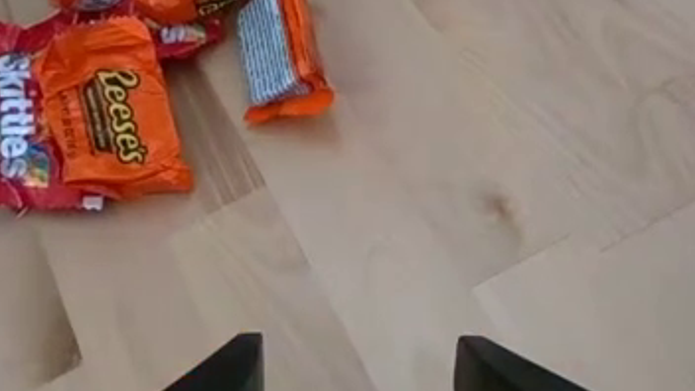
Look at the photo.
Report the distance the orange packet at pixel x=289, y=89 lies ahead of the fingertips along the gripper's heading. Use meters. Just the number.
0.161
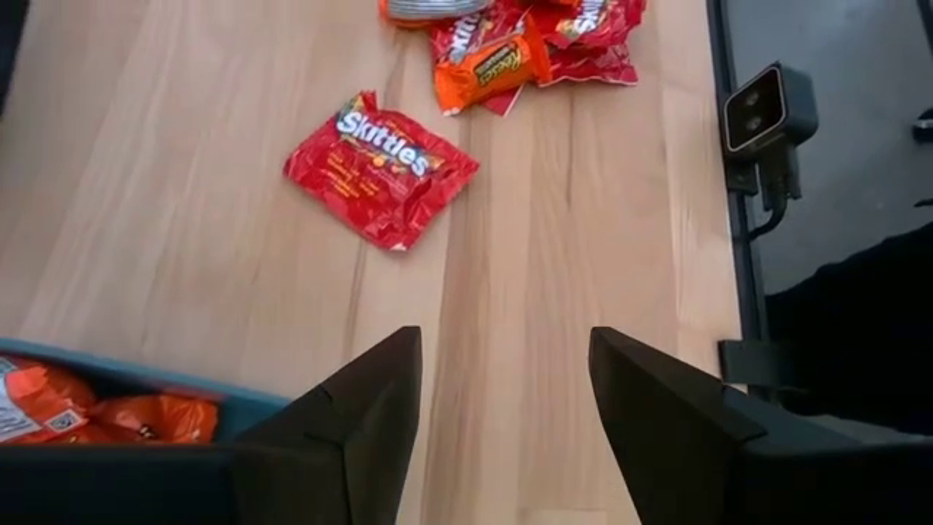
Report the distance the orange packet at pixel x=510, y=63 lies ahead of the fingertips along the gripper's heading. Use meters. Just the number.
0.215
